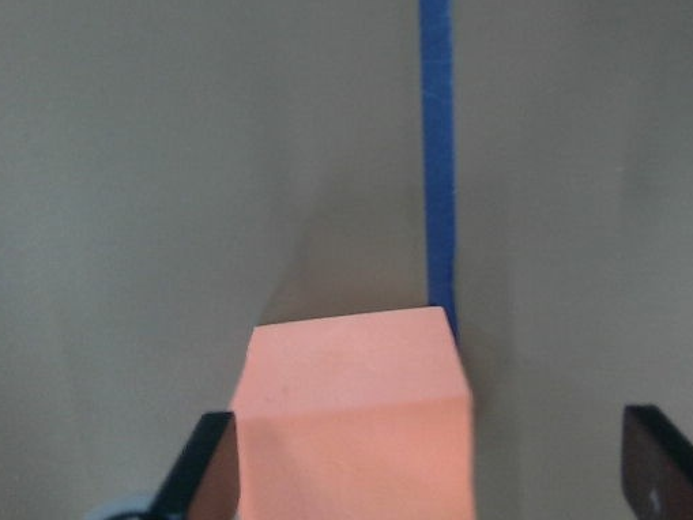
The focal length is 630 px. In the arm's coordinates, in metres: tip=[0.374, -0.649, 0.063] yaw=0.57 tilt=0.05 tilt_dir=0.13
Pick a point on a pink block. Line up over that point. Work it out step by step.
Pink block: pixel (353, 404)
Spot straight below the gripper: (422, 410)
Error right in the image: about -0.019 m
Error up in the image: about 0.002 m
Image right, in the arm's axes = (cos(yaw), sin(yaw)) = (cos(0.57), sin(0.57)) = (0.842, 0.540)
Image up, in the arm's axes = (-sin(yaw), cos(yaw)) = (-0.540, 0.842)
Move = error right * image right + error up * image up = -0.019 * (0.842, 0.540) + 0.002 * (-0.540, 0.842) = (-0.017, -0.009) m
New position = tip + move = (0.374, -0.649) + (-0.017, -0.009) = (0.357, -0.658) m
Length of the move = sqrt((-0.017)^2 + (-0.009)^2) = 0.019 m
Already lined up (within 0.02 m)? 0.019 < 0.02, so yes
